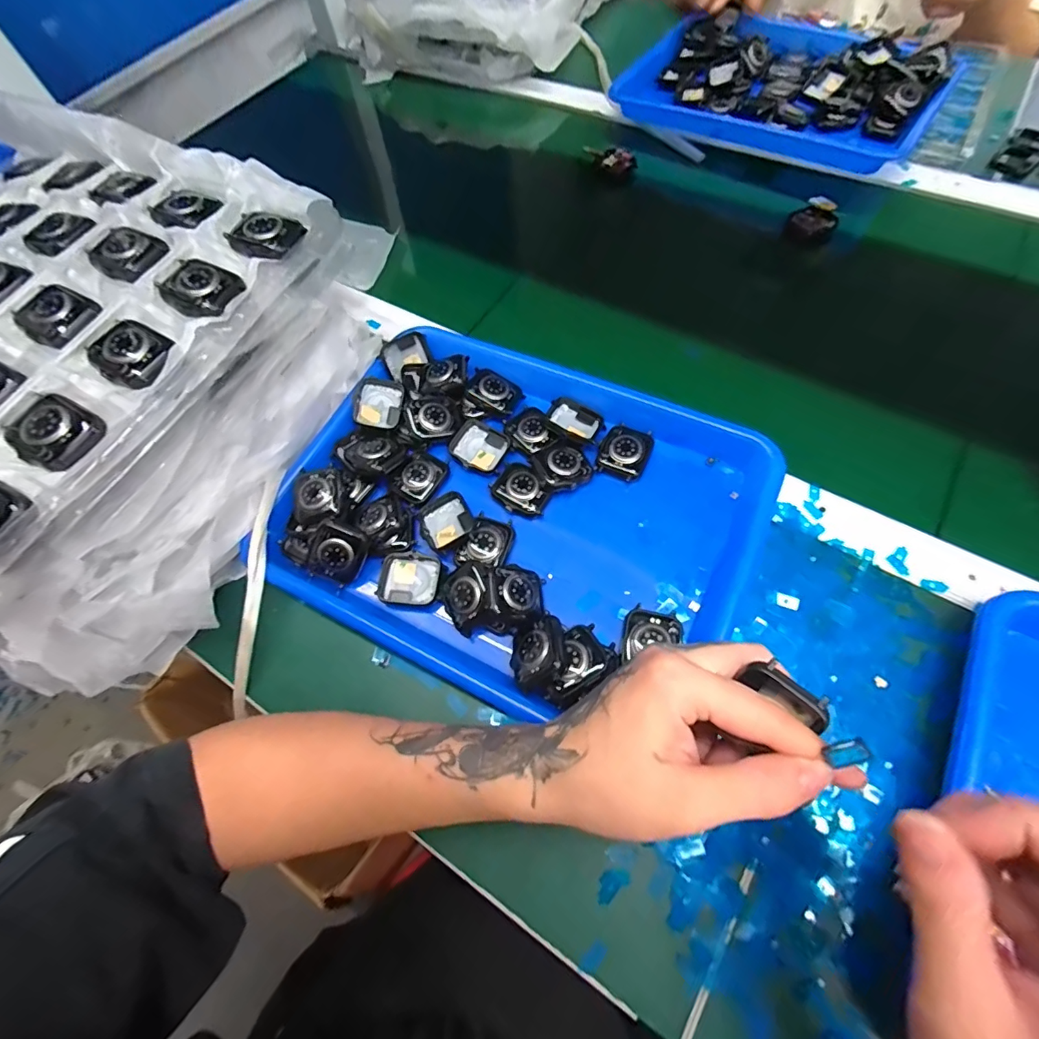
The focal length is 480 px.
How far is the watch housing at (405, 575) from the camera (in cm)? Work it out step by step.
Edges: (378, 578), (440, 578)
Actual size ≈ 4.4 cm
Size in the image = 440 - 378 = 62 px
Distance = focal length · actual size / size in the image = 480 · 4.4 / 62 = 34.1 cm
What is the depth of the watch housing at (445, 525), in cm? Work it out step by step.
Edges: (421, 537), (468, 509)
Actual size ≈ 4.0 cm
Size in the image = √((468 - 421)² + (537 - 509)²) = 55 px
Distance = focal length · actual size / size in the image = 480 · 4.0 / 55 = 34.9 cm
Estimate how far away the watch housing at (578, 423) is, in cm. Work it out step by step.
Edges: (550, 406), (598, 433)
Actual size ≈ 4.4 cm
Size in the image = √((598 - 550)² + (433 - 406)²) = 55 px
Distance = focal length · actual size / size in the image = 480 · 4.4 / 55 = 38.4 cm
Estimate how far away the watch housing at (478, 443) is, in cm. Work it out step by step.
Edges: (455, 433), (501, 459)
Actual size ≈ 4.2 cm
Size in the image = √((501 - 455)² + (459 - 433)²) = 53 px
Distance = focal length · actual size / size in the image = 480 · 4.2 / 53 = 38.0 cm
